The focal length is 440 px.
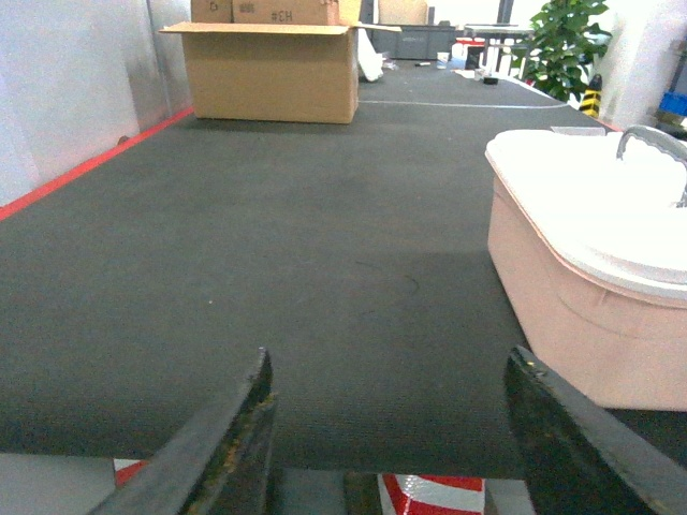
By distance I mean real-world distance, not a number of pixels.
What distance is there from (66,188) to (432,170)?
2.287ft

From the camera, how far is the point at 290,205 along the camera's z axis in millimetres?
723

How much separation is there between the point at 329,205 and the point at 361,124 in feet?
1.926

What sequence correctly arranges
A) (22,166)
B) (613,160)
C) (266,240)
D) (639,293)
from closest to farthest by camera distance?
(639,293) → (613,160) → (266,240) → (22,166)

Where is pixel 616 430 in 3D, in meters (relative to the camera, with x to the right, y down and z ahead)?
(0.044, 0.027, 0.071)

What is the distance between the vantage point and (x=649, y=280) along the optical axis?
0.262 meters

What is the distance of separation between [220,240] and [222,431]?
56.8cm

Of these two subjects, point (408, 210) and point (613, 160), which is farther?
point (408, 210)

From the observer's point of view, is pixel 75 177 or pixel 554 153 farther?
pixel 75 177

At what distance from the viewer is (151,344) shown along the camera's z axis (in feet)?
1.399

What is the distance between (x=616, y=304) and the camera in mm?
280

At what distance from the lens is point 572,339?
12.81 inches

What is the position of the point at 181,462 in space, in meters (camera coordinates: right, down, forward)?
(-0.026, 0.030, 0.066)

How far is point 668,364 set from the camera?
1.020 feet

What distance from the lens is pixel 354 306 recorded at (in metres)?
0.480

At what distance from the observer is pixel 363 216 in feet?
2.266

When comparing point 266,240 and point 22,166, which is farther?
point 22,166

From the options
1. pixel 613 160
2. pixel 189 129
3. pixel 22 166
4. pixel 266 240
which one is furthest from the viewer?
pixel 189 129

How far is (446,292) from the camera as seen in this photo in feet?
1.649

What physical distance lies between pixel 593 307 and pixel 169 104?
1.340 meters

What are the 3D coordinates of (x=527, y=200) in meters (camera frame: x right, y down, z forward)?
(0.150, -0.057, 0.368)

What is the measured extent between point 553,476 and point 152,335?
0.433 m
